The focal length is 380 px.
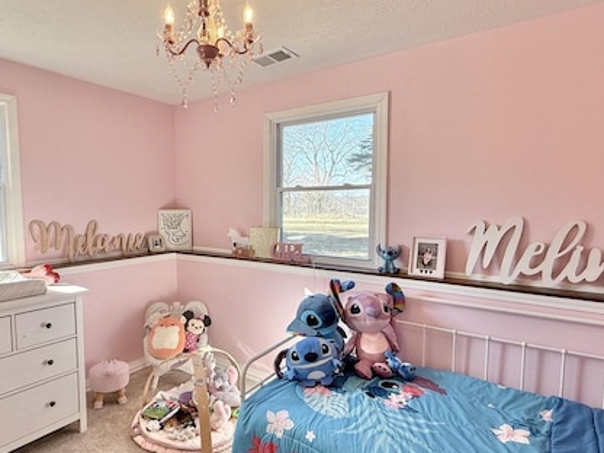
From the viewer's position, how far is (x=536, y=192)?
2.14 meters

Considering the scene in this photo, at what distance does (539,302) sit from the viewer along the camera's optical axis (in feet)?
6.74

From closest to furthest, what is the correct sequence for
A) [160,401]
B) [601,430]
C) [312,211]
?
[601,430]
[160,401]
[312,211]

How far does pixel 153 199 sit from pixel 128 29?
161 centimetres

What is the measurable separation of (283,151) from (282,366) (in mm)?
1605

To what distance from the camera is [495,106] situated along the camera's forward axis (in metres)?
2.21

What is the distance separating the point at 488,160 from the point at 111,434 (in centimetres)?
274

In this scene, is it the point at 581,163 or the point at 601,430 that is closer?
the point at 601,430

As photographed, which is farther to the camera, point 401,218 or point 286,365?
point 401,218

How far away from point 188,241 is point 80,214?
3.20ft

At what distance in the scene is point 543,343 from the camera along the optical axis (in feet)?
6.82

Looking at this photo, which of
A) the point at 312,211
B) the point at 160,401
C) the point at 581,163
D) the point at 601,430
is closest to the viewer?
the point at 601,430

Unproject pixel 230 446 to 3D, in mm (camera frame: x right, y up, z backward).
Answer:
(-440, -1304, -2181)

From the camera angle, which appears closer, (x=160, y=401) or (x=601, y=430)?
(x=601, y=430)

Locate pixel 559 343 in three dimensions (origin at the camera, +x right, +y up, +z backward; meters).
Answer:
(1.25, -0.58, -2.05)

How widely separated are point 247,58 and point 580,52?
1.72 meters

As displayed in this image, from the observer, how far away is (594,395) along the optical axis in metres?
2.00

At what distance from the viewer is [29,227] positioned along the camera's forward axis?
242cm

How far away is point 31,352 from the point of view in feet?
6.36

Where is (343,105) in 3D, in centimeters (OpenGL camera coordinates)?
(25, 81, -264)

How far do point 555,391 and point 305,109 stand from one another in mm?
2194

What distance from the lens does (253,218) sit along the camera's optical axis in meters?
3.07

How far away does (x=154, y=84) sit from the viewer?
287 centimetres
